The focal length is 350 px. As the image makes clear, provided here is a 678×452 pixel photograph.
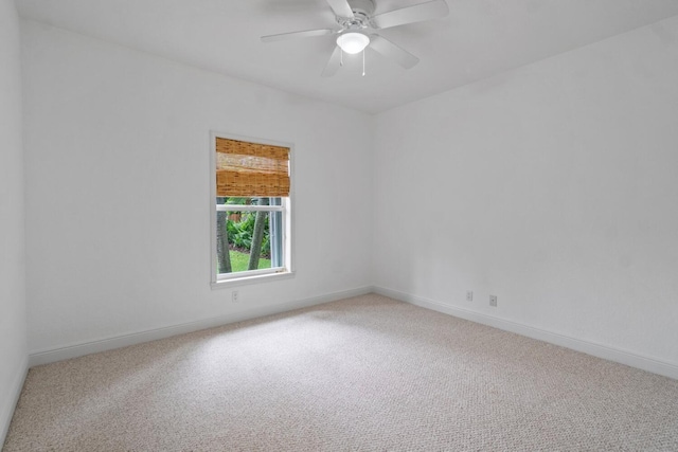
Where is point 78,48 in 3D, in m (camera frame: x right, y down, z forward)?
(-2.09, -1.43, 2.77)

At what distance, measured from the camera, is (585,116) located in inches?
116

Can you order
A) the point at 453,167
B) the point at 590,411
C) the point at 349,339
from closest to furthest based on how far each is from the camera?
the point at 590,411
the point at 349,339
the point at 453,167

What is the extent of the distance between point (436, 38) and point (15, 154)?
3161mm

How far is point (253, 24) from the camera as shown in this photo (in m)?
2.60

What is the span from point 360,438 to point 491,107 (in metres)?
3.31

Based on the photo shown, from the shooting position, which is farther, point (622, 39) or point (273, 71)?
point (273, 71)

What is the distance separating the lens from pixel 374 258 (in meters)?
5.03

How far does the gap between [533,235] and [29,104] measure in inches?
172

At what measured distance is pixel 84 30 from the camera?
271cm

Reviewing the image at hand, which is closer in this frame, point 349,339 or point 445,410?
point 445,410

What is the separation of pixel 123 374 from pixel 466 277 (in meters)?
3.35

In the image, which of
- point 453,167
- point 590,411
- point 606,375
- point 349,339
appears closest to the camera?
point 590,411

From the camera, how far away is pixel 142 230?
3107 mm

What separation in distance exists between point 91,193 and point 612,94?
433 centimetres

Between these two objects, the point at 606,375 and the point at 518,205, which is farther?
the point at 518,205

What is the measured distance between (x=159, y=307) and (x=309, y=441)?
2.12 metres

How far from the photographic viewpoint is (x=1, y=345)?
6.13 ft

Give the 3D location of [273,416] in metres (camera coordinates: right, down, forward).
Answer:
(-0.39, 1.13, 2.04)

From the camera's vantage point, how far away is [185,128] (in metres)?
3.33

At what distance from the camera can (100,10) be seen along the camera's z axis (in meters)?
2.44

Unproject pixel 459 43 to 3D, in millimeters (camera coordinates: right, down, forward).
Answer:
(1002, -1518, 2875)

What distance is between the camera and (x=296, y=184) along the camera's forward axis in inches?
165
